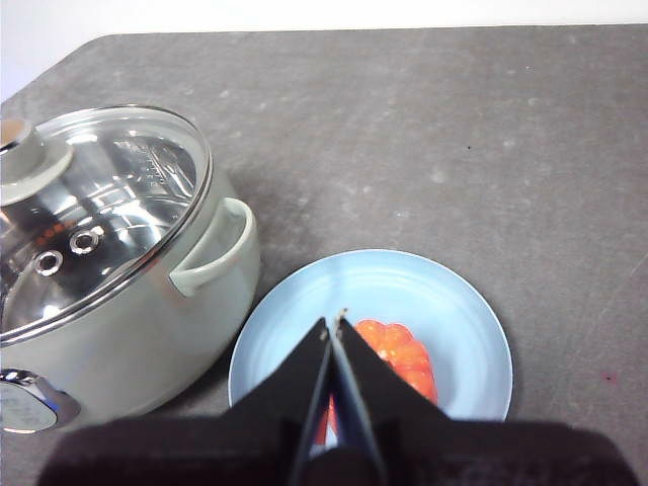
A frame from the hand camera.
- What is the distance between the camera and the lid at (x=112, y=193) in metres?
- Roughly 0.428 m.
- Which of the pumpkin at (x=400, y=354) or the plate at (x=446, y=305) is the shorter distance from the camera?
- The pumpkin.
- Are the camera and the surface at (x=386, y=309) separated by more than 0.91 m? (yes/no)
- No.
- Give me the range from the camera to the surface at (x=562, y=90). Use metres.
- Roughly 0.531 m.
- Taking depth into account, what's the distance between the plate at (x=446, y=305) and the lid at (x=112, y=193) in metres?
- Roughly 0.317 m.
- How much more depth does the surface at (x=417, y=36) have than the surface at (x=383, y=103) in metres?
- Roughly 0.104 m.
